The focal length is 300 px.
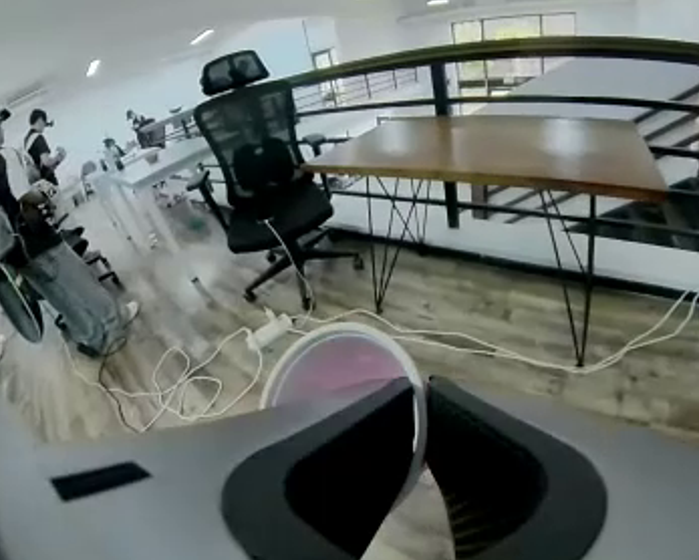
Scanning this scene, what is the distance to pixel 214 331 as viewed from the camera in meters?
1.65

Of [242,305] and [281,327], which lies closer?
[281,327]

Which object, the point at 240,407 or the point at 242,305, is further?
the point at 242,305

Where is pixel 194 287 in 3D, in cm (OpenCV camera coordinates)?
(-105.4, 6.7, 205.5)

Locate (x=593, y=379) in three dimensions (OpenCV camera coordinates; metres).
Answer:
(0.817, 0.385, 0.839)

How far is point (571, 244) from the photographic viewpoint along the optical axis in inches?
47.58

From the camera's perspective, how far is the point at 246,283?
1.92 m

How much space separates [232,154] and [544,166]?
1.50 metres

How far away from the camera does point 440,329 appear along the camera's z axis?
1.24 m

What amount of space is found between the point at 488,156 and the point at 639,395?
95.4cm

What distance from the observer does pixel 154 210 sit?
5.990 feet

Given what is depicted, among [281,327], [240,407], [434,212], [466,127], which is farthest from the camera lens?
[434,212]

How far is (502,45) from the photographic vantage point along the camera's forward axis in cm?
83.7

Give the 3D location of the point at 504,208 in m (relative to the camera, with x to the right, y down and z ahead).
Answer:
(0.750, -0.339, 1.322)

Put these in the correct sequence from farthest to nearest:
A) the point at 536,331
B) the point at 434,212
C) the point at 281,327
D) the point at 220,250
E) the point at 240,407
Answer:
1. the point at 220,250
2. the point at 434,212
3. the point at 281,327
4. the point at 240,407
5. the point at 536,331

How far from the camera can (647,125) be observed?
56.40 inches

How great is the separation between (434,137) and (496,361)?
838 mm

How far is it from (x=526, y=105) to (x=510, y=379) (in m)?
1.11

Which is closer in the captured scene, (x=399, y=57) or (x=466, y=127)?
(x=466, y=127)

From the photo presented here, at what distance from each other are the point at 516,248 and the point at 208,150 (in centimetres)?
197.3

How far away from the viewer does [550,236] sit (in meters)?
1.31

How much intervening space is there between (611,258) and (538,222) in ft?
1.48

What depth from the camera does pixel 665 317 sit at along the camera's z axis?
84.0 cm
